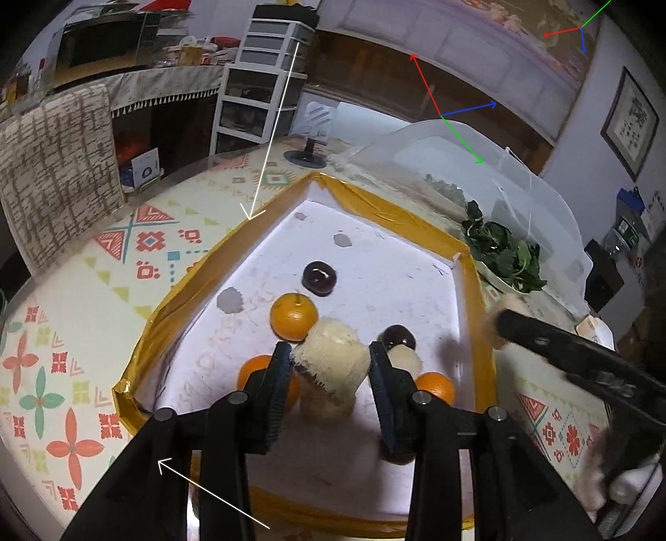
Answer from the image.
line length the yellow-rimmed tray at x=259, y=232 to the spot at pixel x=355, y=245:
11 centimetres
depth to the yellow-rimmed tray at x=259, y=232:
22 centimetres
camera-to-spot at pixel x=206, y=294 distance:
17 centimetres
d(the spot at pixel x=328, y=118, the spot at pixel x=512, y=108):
126 centimetres
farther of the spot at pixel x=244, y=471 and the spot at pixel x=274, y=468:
The spot at pixel x=274, y=468
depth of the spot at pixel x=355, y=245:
28 centimetres
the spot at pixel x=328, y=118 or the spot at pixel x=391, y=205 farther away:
The spot at pixel x=328, y=118
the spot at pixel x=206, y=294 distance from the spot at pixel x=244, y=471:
14 centimetres
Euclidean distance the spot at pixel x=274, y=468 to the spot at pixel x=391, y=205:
30 centimetres
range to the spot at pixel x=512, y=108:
86 centimetres
